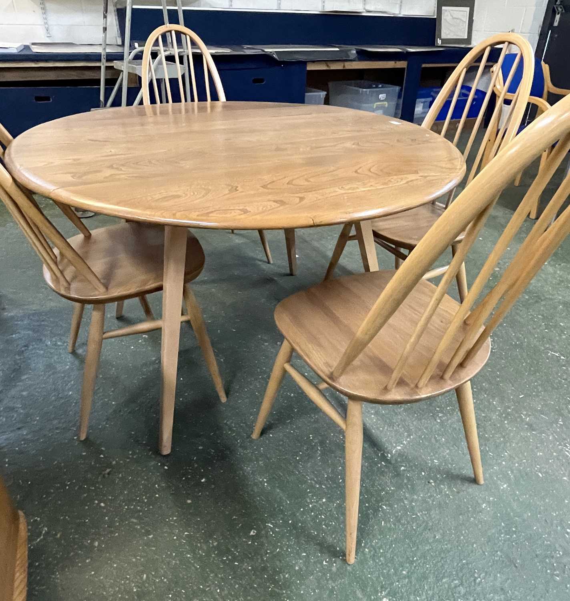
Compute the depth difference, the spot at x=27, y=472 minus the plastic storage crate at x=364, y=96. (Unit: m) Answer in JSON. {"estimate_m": -2.07}
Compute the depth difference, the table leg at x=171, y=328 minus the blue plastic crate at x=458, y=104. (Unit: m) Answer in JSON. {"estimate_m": -2.59}
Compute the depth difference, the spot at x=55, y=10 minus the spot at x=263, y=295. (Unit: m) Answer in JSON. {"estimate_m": 0.84}
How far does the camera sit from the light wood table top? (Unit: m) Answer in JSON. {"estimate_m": 1.47}
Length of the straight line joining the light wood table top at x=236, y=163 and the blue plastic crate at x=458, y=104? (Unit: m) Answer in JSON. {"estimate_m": 3.11}
